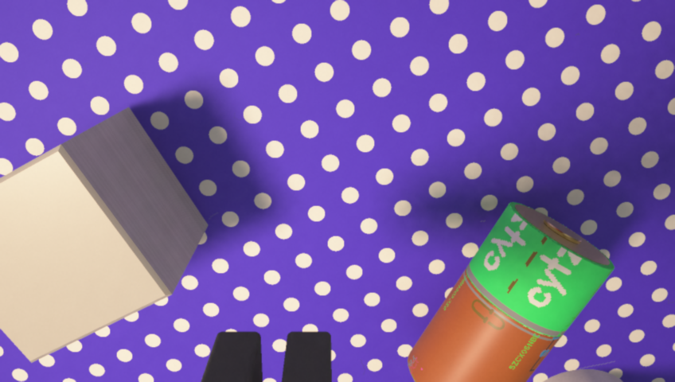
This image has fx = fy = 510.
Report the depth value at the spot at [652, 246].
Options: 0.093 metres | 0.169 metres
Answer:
0.169 metres
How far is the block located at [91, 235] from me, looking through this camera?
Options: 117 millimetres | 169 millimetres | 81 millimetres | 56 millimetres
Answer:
117 millimetres
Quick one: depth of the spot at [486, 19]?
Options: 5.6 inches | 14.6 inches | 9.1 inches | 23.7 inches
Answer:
5.6 inches
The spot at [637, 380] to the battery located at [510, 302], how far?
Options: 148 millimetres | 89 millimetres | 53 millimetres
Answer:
89 millimetres
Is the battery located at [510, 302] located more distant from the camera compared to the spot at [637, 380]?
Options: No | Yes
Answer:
No
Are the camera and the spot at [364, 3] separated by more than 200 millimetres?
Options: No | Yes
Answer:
No
